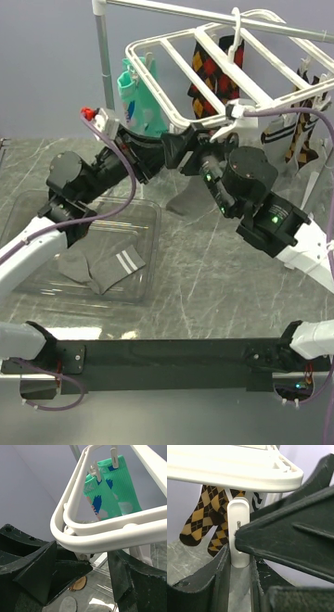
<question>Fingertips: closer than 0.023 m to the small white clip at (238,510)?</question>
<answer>no</answer>
